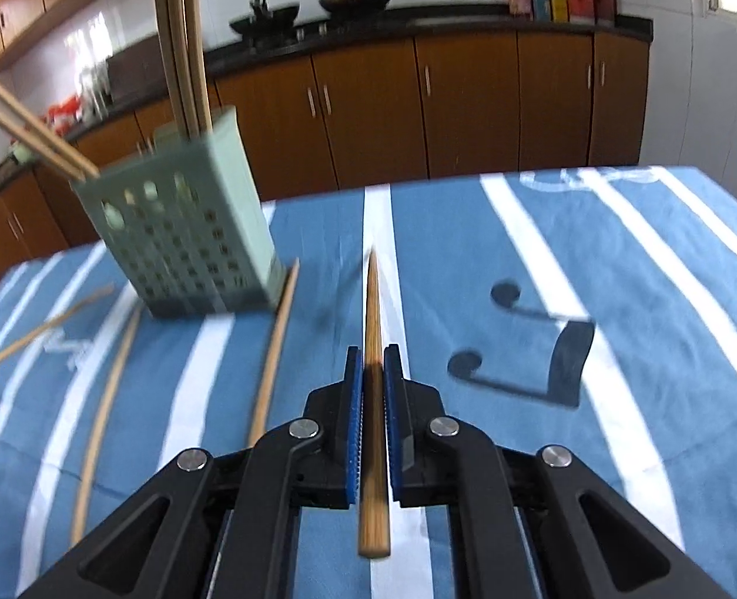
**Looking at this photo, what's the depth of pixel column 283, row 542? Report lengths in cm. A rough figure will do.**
5 centimeters

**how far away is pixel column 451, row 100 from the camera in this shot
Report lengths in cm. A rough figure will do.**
122 centimeters

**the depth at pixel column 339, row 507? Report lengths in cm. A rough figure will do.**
7 centimeters

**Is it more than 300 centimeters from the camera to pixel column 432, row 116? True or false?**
False

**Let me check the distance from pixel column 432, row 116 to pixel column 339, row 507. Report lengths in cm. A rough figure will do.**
143 centimeters

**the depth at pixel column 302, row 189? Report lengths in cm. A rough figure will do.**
144 centimeters

